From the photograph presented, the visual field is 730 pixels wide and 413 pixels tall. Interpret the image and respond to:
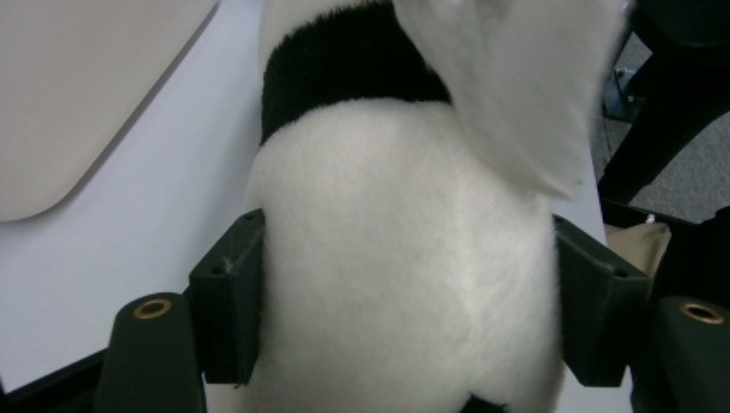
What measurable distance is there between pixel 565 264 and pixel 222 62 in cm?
27.3

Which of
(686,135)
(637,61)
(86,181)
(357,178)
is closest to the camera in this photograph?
(357,178)

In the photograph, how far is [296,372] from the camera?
0.261ft

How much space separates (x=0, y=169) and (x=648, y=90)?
148.6 cm

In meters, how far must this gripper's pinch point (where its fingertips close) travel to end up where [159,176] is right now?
0.18

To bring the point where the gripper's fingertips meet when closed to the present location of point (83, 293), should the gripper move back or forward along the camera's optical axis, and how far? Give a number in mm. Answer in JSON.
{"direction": "forward", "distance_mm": 77}

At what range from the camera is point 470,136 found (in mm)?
100

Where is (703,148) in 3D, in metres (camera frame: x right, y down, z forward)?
(1.061, -0.182, 1.165)

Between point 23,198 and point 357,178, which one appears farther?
point 23,198

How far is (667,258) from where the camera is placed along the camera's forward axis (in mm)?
348

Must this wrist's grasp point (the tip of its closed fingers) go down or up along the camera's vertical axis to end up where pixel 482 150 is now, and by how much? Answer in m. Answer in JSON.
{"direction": "up", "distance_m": 0.022}

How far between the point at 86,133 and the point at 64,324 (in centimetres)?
10.3

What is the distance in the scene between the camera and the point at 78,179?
0.21 meters

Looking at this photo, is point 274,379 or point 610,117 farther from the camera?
point 610,117

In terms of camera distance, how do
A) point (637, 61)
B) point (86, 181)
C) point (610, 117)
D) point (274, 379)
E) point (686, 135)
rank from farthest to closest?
point (637, 61), point (610, 117), point (686, 135), point (86, 181), point (274, 379)

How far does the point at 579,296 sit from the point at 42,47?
232 millimetres

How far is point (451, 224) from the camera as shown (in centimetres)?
9.5

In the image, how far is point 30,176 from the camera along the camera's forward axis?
7.28 inches

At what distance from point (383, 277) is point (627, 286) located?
0.171 ft

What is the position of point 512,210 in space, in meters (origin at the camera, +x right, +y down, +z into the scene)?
(0.039, 0.001, 0.098)

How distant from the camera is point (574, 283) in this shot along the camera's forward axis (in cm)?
7.9

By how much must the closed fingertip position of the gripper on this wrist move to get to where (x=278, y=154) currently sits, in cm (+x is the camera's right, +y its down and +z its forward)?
(-3.6, -2.4, 0.2)

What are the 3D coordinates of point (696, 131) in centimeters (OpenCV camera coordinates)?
(36.7, -8.3, 41.1)

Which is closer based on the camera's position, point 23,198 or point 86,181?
point 23,198

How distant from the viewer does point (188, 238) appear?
0.21 m

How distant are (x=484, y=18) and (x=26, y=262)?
245 mm

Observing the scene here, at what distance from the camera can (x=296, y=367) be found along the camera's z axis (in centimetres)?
8.0
